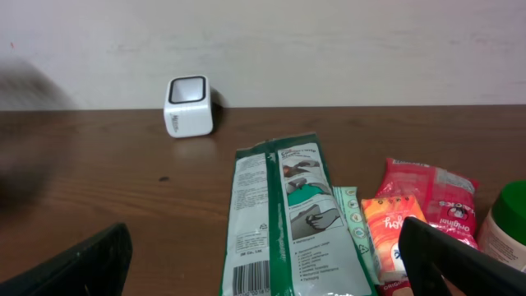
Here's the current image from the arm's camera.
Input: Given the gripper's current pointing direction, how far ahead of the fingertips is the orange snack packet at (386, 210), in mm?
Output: 136 millimeters ahead.
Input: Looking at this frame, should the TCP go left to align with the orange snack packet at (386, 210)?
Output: No.
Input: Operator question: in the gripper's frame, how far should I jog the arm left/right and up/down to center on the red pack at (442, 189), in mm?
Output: Aligning the claw with the red pack at (442, 189) in the gripper's frame takes 201 millimeters right and 94 millimeters down.
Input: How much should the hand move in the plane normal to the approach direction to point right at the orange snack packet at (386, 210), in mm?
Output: Move the gripper 121 millimeters right and 91 millimeters down.
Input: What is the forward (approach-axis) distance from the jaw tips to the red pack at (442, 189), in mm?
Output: Estimated 177 millimeters.
